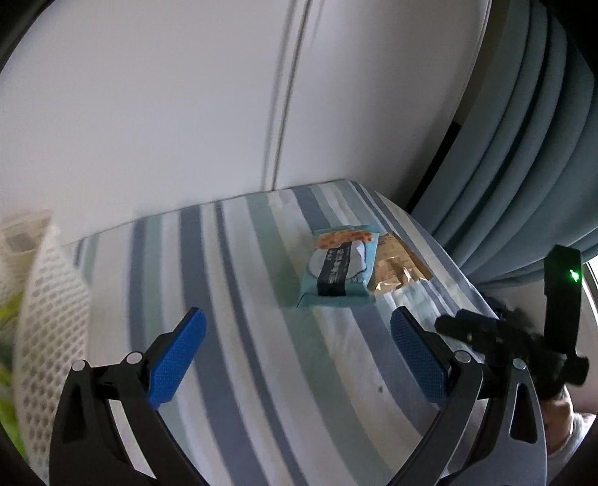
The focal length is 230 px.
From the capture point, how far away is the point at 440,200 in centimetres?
41.1

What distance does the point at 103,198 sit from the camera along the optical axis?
8.09 inches

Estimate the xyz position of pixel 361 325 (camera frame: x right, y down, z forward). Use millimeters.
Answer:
(67, 83, 220)

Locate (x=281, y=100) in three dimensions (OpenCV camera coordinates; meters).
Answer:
(-0.018, -0.175, 0.240)

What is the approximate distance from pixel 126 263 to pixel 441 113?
0.624 meters

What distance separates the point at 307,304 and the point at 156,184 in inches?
8.97

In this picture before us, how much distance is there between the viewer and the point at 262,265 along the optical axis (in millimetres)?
246

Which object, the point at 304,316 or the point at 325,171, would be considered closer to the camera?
the point at 304,316

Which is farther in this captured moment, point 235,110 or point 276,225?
point 276,225

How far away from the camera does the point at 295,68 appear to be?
0.212 m

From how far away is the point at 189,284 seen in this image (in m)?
0.212

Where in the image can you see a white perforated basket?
[49, 310]

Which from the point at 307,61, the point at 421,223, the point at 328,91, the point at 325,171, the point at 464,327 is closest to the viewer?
the point at 464,327

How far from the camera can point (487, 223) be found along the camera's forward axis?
1.119 feet

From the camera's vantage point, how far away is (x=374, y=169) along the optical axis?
1.407 ft

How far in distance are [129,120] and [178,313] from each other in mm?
204

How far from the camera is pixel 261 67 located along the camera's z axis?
0.195m

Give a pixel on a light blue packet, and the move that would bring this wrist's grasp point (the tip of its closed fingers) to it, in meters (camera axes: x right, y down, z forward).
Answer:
(340,269), offset (0.041, -0.012, 0.081)

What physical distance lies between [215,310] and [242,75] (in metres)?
0.244
